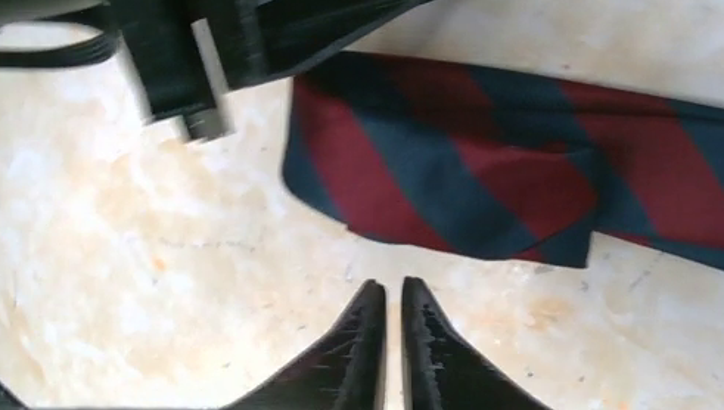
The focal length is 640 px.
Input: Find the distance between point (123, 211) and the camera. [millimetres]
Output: 283
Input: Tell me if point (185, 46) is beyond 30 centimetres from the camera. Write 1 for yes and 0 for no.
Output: 0
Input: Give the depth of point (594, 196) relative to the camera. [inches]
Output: 6.9
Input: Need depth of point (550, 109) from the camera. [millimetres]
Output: 183
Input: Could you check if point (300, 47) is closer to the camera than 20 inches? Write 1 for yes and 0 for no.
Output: 1
